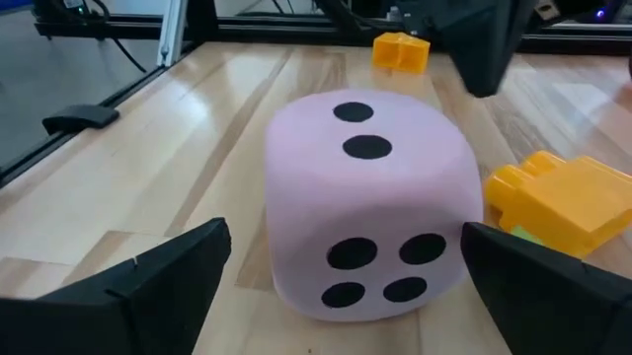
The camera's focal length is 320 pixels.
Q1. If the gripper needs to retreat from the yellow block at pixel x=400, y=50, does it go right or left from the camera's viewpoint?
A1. left

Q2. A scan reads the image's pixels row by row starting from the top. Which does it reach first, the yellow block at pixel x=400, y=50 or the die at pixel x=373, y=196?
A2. the yellow block

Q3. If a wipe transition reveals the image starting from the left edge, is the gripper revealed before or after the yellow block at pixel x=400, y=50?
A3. before

